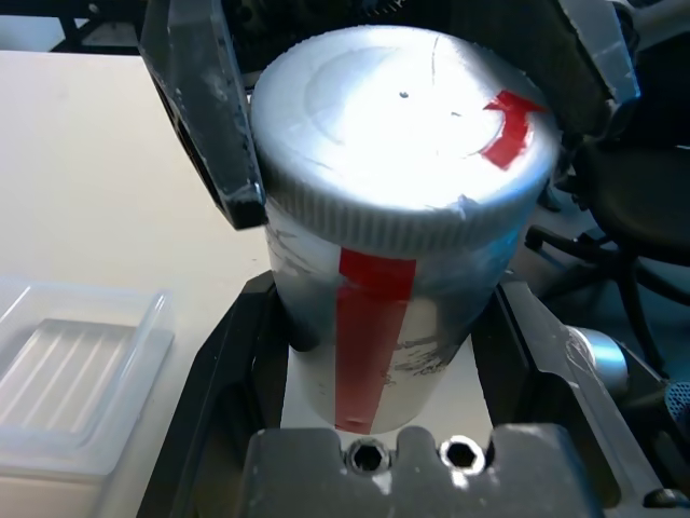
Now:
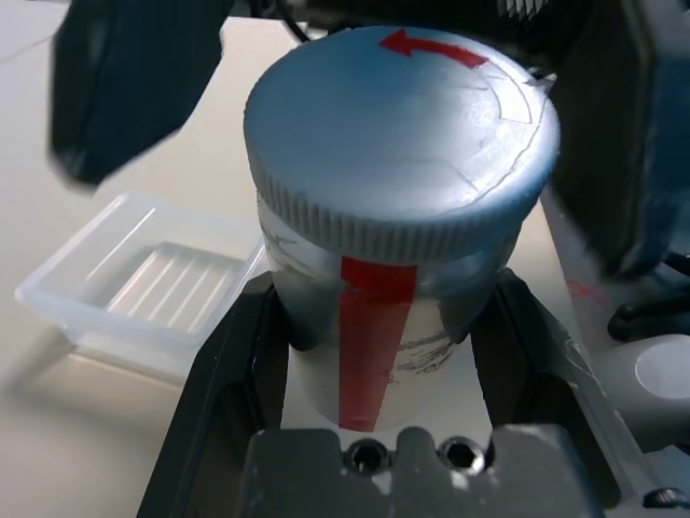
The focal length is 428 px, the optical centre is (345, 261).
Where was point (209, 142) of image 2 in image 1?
[95, 198]
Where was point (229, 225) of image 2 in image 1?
[120, 290]
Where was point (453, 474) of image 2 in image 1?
on the gripper
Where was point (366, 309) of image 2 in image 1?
on the gripper
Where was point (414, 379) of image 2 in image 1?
on the gripper
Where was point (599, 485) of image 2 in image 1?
on the gripper
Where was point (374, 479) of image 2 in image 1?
on the gripper
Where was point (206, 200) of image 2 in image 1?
[94, 264]
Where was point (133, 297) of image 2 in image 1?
[11, 389]
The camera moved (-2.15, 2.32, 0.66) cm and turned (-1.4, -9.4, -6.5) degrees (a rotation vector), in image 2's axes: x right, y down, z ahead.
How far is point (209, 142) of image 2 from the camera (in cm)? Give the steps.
In image 1: (95, 198)
Lens distortion: small
With the camera's turn undone = (95, 198) rotated by (1.4, 9.4, 6.5) degrees = (189, 170)
Shift in y = 170 - 142 = 28 px
Pixels from centre = 170 - 261 = -91 px
Depth = (focal length * move down - pixels from centre * move ahead) / shift = (428 * 2.32 - (-91) * 0.66) / 28 = (992.96 - (-60.06)) / 28 = 1053.02 / 28 = 37.6 cm
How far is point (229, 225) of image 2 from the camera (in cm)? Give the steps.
In image 1: (120, 290)
Lens distortion: small
With the camera's turn undone = (120, 290) rotated by (1.4, 9.4, 6.5) degrees = (202, 258)
Shift in y = 258 - 225 = 33 px
Pixels from centre = 258 - 261 = -3 px
Depth = (focal length * move down - pixels from centre * move ahead) / shift = (428 * 2.32 - (-3) * 0.66) / 33 = (992.96 - (-1.98)) / 33 = 994.94 / 33 = 30.1 cm
